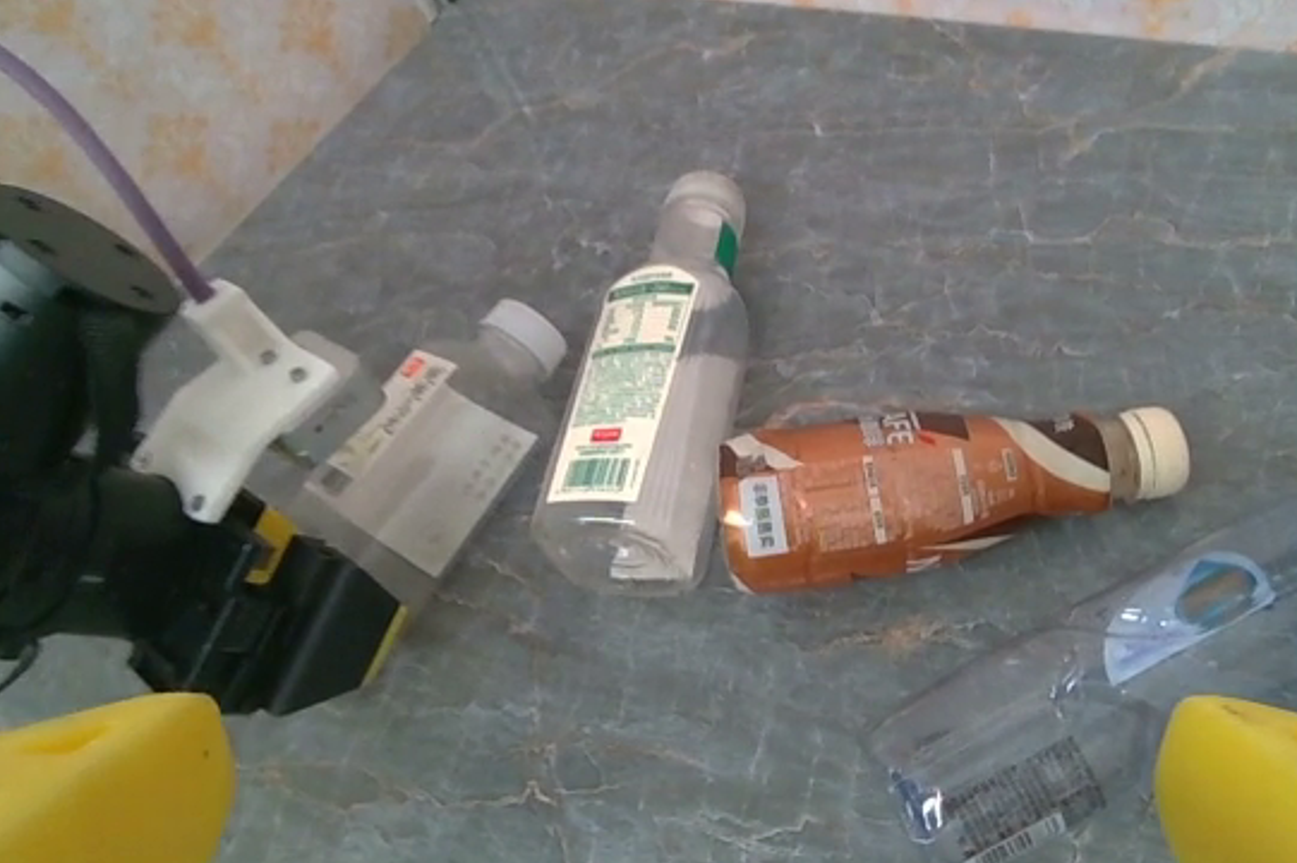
**Question:** If the tan cap seen at (1156, 437) were moved slightly rightward in the frame, would it get farther from the bottle seen at (624, 516) in the image?
(A) no (B) yes
**Answer:** B

**Question:** After rotating the image a quarter turn to the left, would the tan cap seen at (1156, 437) sit above or below the bottle seen at (624, 516)?
(A) below (B) above
**Answer:** B

